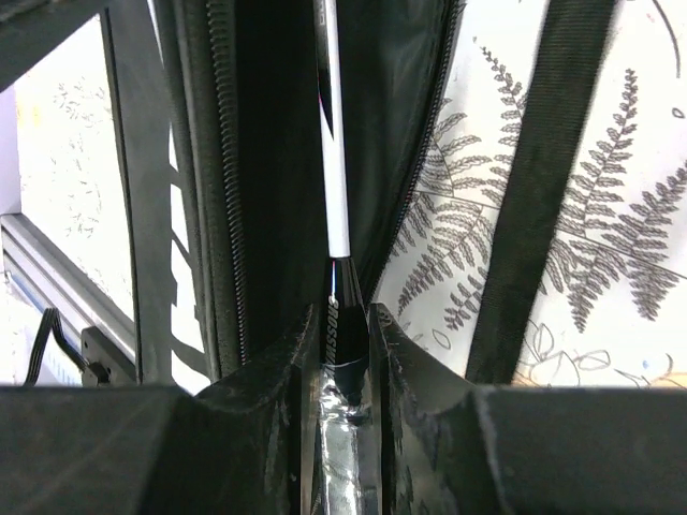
Operator: What's the z-distance of the point at (599, 197) from the camera? No need to be exact.
Robot: roughly 126 mm
Operator: Say which is more distant from the camera: the point at (573, 79) or the point at (376, 226).
Robot: the point at (376, 226)
Operator: Say the depth of the point at (543, 261). No need to be exact.
Robot: roughly 138 mm
Operator: Where along the depth axis is the point at (531, 196), counting from the camera? No need to be exact.
Robot: roughly 137 mm
